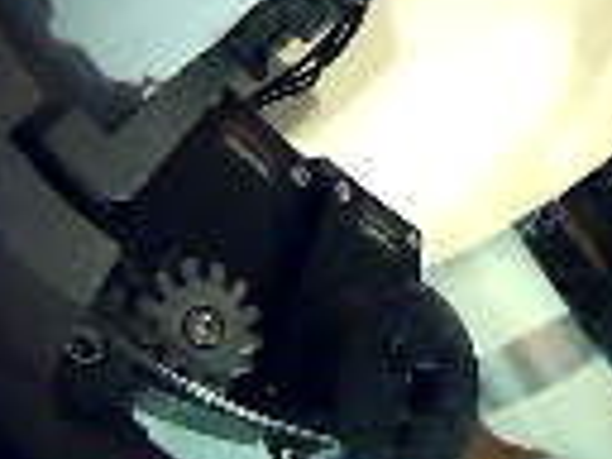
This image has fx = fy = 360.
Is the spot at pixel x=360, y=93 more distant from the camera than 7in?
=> No.
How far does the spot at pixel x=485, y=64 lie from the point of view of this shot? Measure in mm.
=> About 102mm from the camera.
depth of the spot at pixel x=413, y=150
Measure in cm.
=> Somewhere near 13.6cm.
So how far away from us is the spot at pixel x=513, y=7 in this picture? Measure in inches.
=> Close to 3.2in.
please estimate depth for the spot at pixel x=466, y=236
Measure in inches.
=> I'd estimate 9.7in.
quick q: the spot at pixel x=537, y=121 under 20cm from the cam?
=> Yes.
